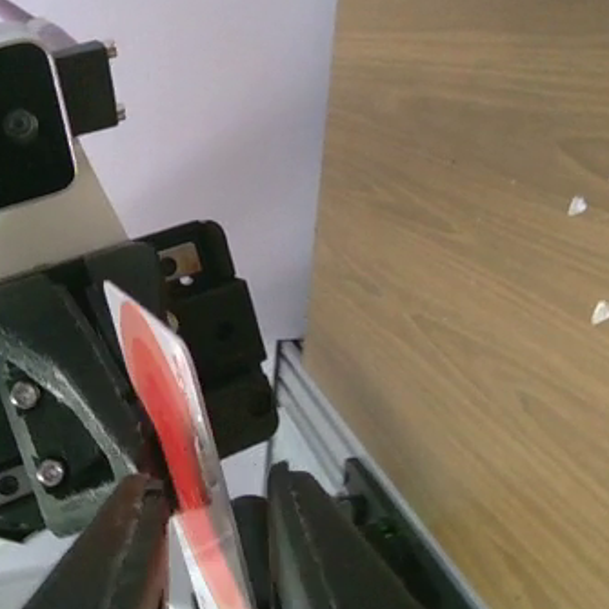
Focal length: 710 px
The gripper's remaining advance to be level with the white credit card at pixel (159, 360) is 27 mm.
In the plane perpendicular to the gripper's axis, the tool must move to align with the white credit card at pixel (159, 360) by 10 mm to the left and 5 mm up.
